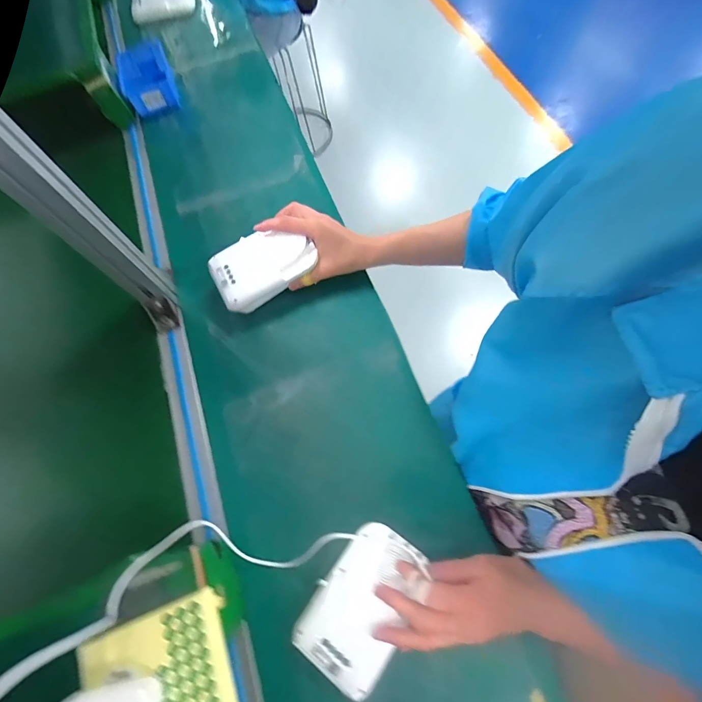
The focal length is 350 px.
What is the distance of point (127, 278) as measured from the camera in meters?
0.498

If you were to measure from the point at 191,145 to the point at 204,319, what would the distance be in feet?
1.499

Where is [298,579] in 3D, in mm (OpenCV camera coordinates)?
(-63, 275, 418)

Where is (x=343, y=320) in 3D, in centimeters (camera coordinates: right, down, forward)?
(-1.0, -4.5, 53.5)

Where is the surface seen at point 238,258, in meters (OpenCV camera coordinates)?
(-0.164, -0.134, 0.527)

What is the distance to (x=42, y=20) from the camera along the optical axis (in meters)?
0.833

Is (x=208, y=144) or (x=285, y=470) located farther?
(x=208, y=144)

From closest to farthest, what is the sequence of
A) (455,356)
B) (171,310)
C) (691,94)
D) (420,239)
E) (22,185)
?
(691,94) < (22,185) < (420,239) < (171,310) < (455,356)

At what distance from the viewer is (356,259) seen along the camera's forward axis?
0.521 metres

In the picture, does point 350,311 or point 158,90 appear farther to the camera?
point 158,90

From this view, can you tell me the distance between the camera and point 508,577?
33.5cm

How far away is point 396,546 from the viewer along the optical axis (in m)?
0.393

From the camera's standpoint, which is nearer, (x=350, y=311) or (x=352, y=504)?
(x=352, y=504)

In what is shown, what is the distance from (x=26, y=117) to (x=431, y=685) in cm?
104.8

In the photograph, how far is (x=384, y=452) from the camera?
1.493 ft

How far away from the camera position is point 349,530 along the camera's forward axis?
16.81 inches

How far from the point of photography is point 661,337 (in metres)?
0.198

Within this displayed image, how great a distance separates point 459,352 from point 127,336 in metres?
1.011

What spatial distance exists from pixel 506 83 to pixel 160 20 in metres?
1.560

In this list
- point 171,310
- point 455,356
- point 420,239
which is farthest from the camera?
point 455,356

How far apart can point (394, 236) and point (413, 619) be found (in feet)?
1.501

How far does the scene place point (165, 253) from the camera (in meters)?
0.615

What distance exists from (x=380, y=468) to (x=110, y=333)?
0.626 m
